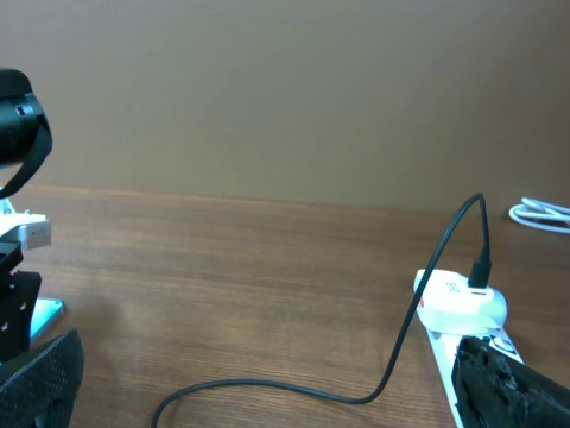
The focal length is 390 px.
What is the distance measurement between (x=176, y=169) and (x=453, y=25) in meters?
0.460

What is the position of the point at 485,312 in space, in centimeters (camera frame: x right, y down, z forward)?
(17.0, 8.3, 33.3)

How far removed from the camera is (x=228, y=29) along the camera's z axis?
54.2 centimetres

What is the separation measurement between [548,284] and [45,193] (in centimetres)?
74.5

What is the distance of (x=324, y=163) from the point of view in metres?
0.619

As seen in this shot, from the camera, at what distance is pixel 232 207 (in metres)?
0.617

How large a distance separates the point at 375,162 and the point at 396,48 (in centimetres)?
16.7

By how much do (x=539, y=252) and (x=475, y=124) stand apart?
0.201 meters

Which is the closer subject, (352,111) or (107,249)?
(107,249)

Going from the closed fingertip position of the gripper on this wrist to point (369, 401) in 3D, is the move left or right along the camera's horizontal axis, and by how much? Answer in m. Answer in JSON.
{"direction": "right", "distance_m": 0.070}

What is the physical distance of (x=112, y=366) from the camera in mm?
317

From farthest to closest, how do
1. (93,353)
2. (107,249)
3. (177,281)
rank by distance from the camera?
1. (107,249)
2. (177,281)
3. (93,353)

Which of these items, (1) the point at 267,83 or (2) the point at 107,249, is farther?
(1) the point at 267,83

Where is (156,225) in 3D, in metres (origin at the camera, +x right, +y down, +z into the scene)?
(-0.187, 0.016, 0.550)

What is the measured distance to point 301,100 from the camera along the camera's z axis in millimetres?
579

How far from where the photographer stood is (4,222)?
11.87 inches

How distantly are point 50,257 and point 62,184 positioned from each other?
0.255 meters

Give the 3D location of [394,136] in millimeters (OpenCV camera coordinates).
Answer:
(167, -119, 594)

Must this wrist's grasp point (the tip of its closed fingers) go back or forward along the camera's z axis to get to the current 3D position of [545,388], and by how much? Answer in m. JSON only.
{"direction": "back", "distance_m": 0.025}

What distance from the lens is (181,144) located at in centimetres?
62.0

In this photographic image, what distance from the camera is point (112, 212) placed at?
0.579m

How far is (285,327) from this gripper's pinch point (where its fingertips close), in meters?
0.290

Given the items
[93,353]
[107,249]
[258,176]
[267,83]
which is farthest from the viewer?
[258,176]

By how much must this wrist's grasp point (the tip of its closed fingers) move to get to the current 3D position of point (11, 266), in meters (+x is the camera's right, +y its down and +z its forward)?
(-0.193, 0.004, 0.173)

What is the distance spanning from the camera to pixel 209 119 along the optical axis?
1.967 feet

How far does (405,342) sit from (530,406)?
314 mm

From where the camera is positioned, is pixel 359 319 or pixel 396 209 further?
pixel 396 209
